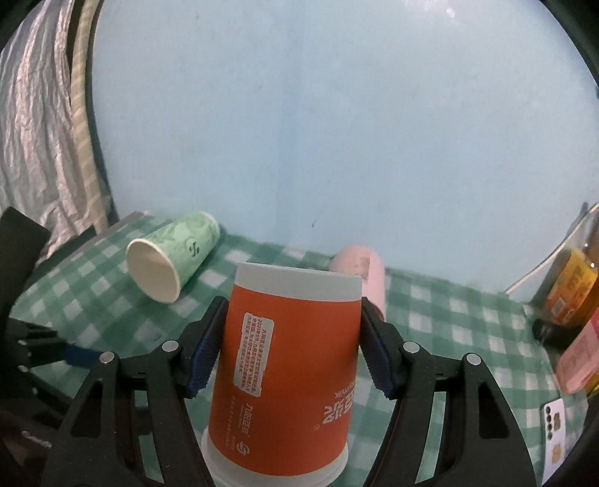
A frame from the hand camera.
[request] closest to cam between the point at (259,122) and the orange paper cup at (288,378)? Answer in a sentence.
[reply] Of the point at (259,122) and the orange paper cup at (288,378), the lower depth value goes to the orange paper cup at (288,378).
[request] From where the camera is, is the point at (301,435) the more distant one compared to the point at (230,159)?
[reply] no
[request] Quick one: the point at (420,203) nearer the lens than the point at (154,217)?
[reply] yes
[request] How big is the depth gap between the point at (216,196) and the point at (403,194)? Answer in a sentence.
[reply] The depth of the point at (216,196) exceeds that of the point at (403,194) by 9.3 centimeters.
[request] What's the spatial distance between the point at (154,217) and the point at (403,194)? Reply in plain English.
[reply] Straight-line distance, the point at (154,217) to the point at (403,194): 46.0 centimeters.
